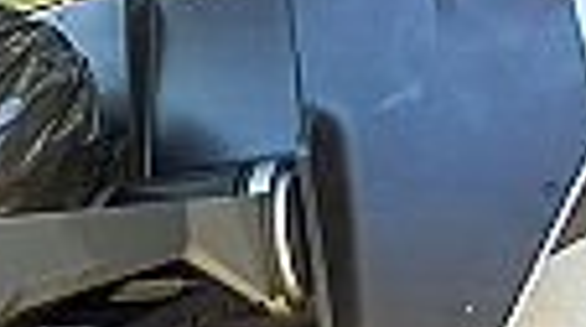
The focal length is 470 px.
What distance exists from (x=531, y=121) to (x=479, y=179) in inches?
2.32

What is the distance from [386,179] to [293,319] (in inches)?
5.60

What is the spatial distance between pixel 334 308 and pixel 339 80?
0.20 metres

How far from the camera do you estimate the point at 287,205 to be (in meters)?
0.35

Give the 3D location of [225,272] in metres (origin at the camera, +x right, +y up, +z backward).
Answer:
(-0.042, -0.068, -0.291)

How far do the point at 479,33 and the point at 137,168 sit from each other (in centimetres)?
36.0

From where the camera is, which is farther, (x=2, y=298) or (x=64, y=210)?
(x=64, y=210)

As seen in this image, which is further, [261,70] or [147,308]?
[261,70]

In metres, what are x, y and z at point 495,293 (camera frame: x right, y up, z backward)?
(0.154, -0.099, -0.365)

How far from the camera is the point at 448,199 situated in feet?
1.26

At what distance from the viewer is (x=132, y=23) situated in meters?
0.53

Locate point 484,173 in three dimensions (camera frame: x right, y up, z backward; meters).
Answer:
(0.151, -0.008, -0.380)

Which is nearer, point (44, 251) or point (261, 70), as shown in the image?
point (44, 251)

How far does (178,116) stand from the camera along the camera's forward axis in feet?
1.71

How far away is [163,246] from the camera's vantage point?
0.24 meters

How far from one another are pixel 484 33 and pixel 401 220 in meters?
0.17

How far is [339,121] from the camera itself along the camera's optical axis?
41.4 cm

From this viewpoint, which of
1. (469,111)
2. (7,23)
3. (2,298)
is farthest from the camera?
(469,111)

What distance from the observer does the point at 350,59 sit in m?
0.42

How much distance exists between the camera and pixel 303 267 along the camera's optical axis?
363mm

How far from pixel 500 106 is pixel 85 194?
33.8 cm

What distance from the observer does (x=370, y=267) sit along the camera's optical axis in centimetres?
38.8

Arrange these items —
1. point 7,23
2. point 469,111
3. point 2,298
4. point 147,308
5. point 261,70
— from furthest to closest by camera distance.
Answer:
1. point 261,70
2. point 469,111
3. point 7,23
4. point 147,308
5. point 2,298
